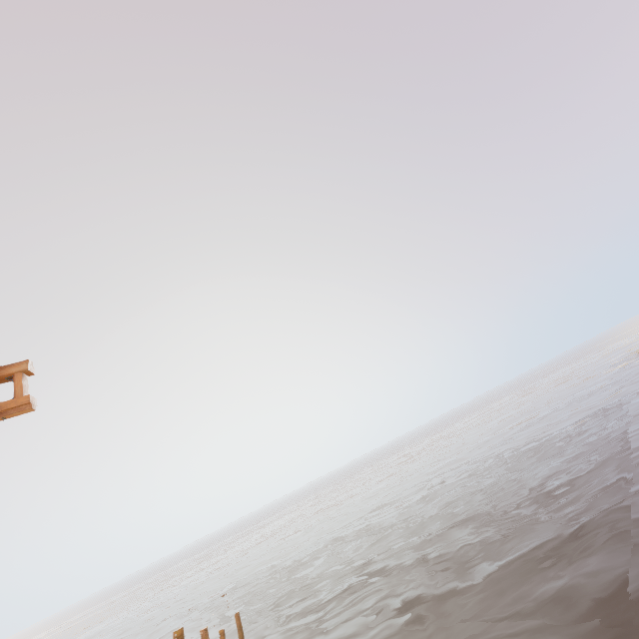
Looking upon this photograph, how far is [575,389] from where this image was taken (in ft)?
136

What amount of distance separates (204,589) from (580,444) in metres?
38.7

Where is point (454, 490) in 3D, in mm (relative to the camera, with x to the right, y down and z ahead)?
(9441, 11950, 22297)

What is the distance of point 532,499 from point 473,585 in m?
6.21

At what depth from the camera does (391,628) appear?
32.4 feet

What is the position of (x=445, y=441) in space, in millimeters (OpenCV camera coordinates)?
(24361, 23591, 61625)

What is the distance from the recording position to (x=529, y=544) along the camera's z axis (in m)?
10.6

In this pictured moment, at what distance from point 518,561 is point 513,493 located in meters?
7.04

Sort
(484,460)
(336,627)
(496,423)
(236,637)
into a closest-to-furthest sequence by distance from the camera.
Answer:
1. (336,627)
2. (236,637)
3. (484,460)
4. (496,423)

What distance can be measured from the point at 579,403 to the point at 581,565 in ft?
94.4

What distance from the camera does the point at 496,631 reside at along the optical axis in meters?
7.60

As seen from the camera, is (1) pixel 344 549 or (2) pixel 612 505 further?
(1) pixel 344 549

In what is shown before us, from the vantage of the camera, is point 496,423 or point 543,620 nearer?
point 543,620

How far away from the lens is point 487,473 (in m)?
22.3

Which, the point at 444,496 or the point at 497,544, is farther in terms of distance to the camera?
the point at 444,496

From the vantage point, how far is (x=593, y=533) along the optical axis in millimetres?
9453

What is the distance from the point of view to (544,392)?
2295 inches

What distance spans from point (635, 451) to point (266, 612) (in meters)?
19.5

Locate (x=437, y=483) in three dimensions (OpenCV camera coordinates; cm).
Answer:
(1016, 1410, 2744)

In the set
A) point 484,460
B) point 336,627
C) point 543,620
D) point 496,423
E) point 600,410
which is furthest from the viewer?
point 496,423

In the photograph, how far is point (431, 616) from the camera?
945cm

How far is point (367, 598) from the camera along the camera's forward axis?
12.7m

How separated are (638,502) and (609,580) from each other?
3.98 metres
